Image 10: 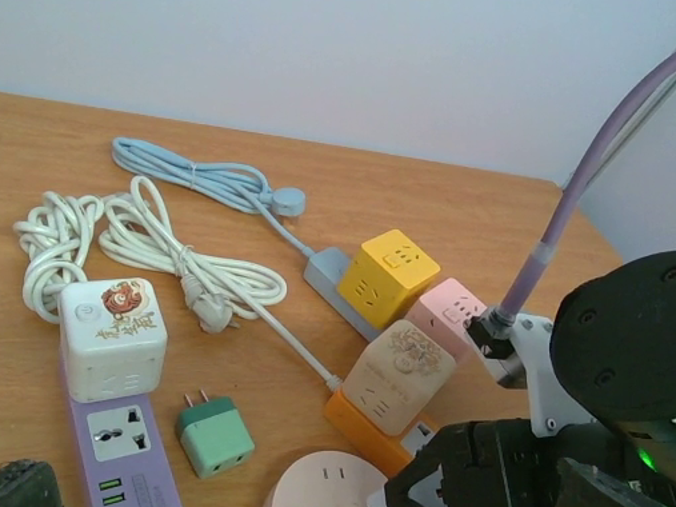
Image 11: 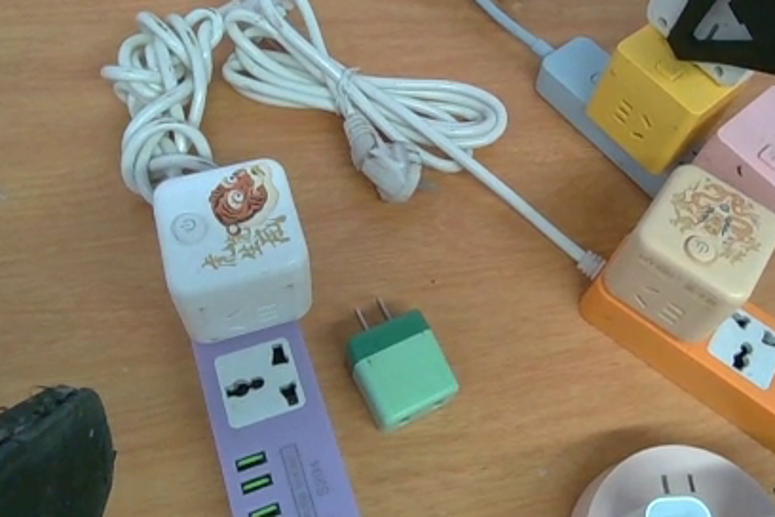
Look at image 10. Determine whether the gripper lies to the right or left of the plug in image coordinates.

right

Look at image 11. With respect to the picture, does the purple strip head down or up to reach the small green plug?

up

